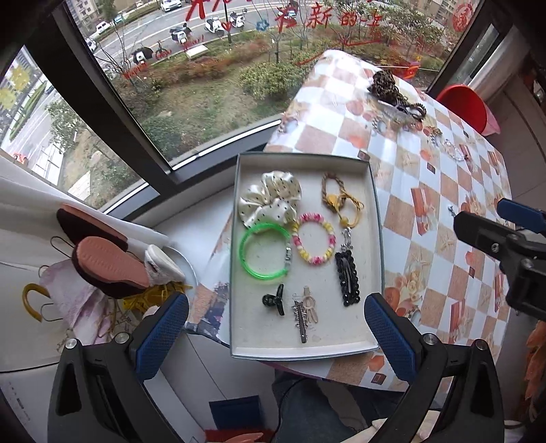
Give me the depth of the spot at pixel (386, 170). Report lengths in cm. About 34.5 cm
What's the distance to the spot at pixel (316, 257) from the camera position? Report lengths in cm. About 29.3 cm
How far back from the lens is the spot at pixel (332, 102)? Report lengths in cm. About 37.6 cm
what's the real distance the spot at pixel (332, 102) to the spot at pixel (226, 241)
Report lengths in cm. About 35.9 cm
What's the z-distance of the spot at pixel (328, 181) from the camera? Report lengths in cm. About 32.7 cm
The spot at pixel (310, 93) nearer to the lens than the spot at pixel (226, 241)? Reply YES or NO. NO
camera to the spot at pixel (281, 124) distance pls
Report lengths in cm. About 37.1 cm
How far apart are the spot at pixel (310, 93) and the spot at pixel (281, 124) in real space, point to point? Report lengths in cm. About 11.6 cm
